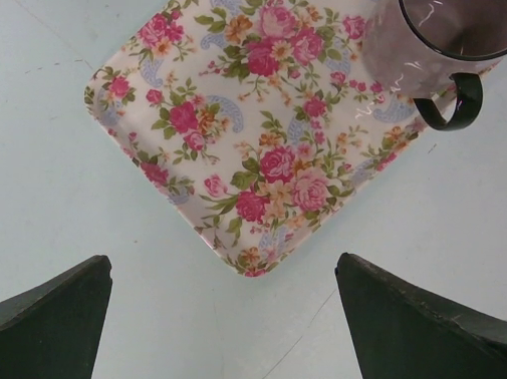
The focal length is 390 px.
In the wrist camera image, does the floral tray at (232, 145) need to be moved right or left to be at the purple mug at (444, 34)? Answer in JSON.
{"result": "right"}

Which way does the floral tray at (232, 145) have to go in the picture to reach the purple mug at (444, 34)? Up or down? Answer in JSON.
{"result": "up"}

